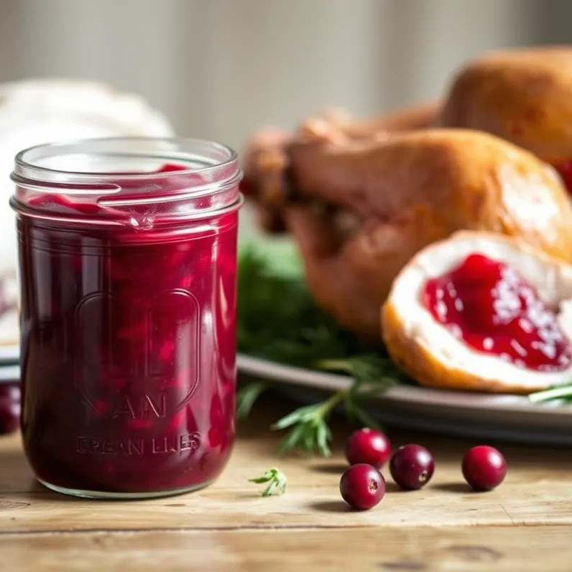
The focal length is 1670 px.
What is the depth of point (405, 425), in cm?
63.4
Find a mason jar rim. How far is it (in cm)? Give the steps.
Location: (85, 146)
Edge pixels: (14, 161), (236, 153)
Apparent span = √((236 − 14)² + (161 − 153)²) = 222 px
True span ≈ 7.7 cm
Distance from the camera = focal length × true span / apparent span = 1670 × 7.7 / 222 = 57.9 cm
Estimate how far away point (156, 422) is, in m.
0.548
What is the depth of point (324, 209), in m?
0.730
